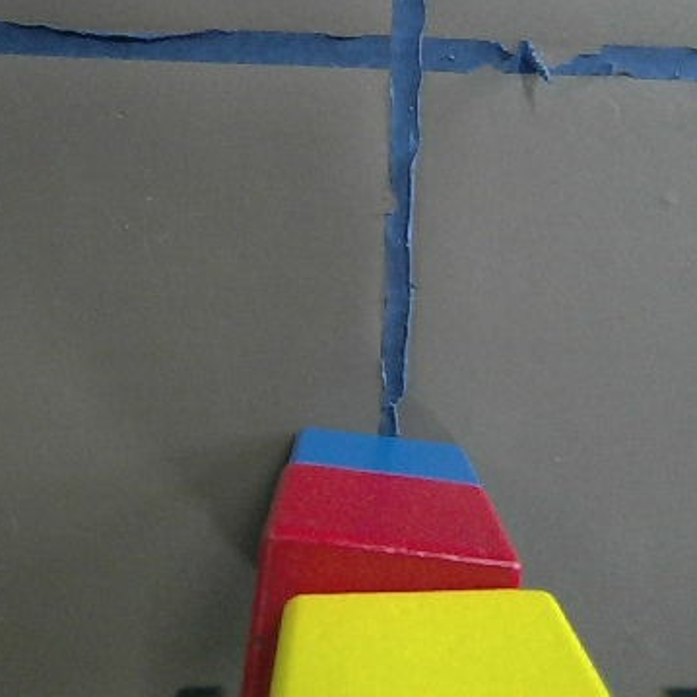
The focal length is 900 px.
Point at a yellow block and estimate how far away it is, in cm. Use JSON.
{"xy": [327, 628], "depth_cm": 17.2}
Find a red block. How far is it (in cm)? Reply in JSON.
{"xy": [348, 531], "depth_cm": 19.4}
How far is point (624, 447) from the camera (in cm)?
27.2
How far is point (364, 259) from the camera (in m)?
0.268
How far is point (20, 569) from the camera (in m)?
0.264
